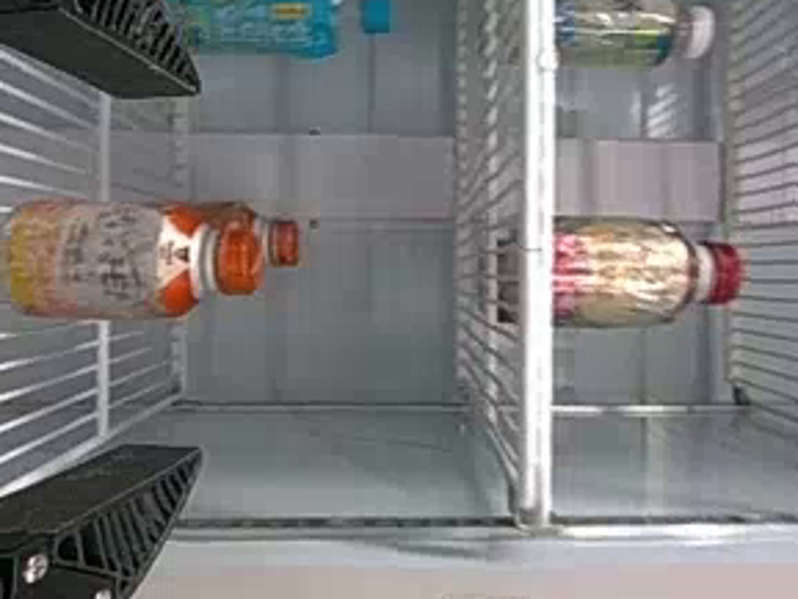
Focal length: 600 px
The true width of the orange cap at (238, 247) is 2.6 cm.
The distance from the camera to the orange cap at (238, 247) is 33.8 cm.
The length of the orange cap at (238, 247) is about 4.0 cm.
